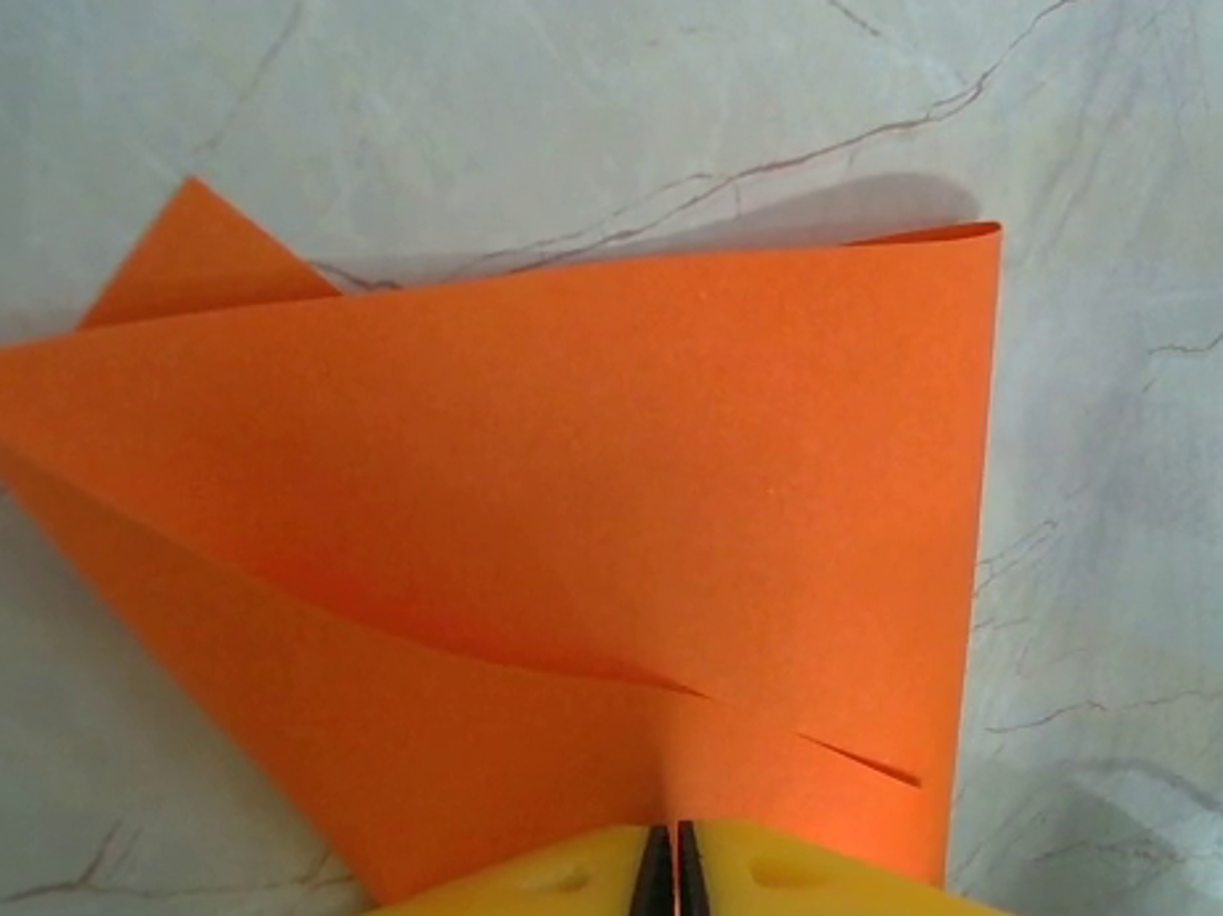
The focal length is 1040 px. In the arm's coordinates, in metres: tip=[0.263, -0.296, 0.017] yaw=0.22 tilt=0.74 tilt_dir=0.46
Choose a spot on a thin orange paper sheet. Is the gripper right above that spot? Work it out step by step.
Thin orange paper sheet: pixel (533, 559)
Where the gripper would land: (653, 861)
Error right in the image ~ -0.013 m
Error up in the image ~ 0.034 m
Image right, in the arm's axes = (cos(yaw), sin(yaw)) = (cos(0.22), sin(0.22)) = (0.976, 0.218)
Image up, in the arm's axes = (-sin(yaw), cos(yaw)) = (-0.218, 0.976)
Move = error right * image right + error up * image up = -0.013 * (0.976, 0.218) + 0.034 * (-0.218, 0.976) = (-0.020, 0.030) m
Goal = tip + move = (0.263, -0.296) + (-0.020, 0.030) = (0.243, -0.266) m
Distance to move = sqrt((-0.020)**2 + 0.030**2) = 0.036 m
Lined up (within 0.02 m)? 0.036 >= 0.02, so no
